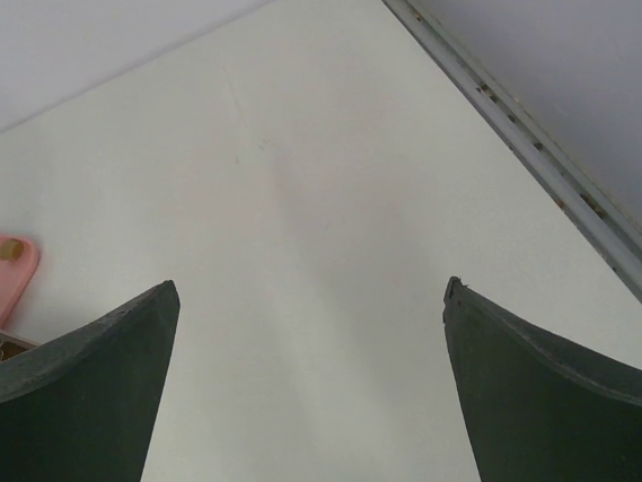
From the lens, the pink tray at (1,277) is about 53.3 centimetres away.
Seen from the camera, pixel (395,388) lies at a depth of 37.2 centimetres.
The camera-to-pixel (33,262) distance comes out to 52.9 centimetres.
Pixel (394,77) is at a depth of 54.1 centimetres.
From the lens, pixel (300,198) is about 48.6 centimetres away.
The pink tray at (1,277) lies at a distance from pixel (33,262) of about 4.2 centimetres.
